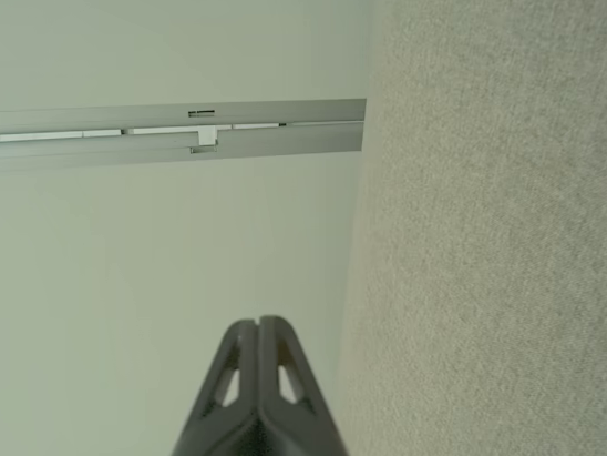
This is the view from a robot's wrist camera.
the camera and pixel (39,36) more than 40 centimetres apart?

Yes

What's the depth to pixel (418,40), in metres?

0.338 metres

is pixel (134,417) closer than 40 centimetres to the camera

No

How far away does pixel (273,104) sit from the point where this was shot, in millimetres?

755 millimetres

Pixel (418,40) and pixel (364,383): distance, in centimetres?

25.9 centimetres

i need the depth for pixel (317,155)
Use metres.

0.786 metres

